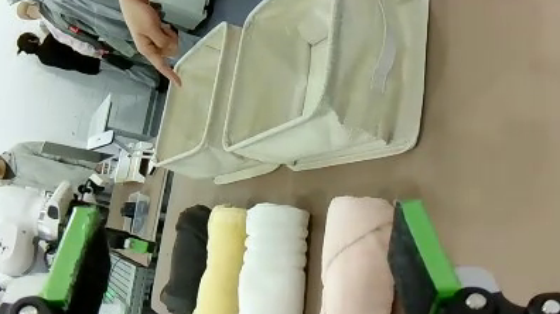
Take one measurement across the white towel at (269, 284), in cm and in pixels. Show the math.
Physical span ≈ 8.5 cm
Opposite edges: (239, 281), (305, 289)
Span in the image = √((305 - 239)² + (289 - 281)²) = 66 px
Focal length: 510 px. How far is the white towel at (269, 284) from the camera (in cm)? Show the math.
Distance from the camera = focal length · physical span / span in the image = 510 · 8.5 / 66 = 65.7 cm
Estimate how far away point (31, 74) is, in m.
5.259
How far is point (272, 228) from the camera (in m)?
0.638
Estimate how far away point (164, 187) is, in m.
2.175
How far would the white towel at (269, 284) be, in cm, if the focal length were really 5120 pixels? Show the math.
Distance from the camera = focal length · physical span / span in the image = 5120 · 8.5 / 66 = 659.4 cm
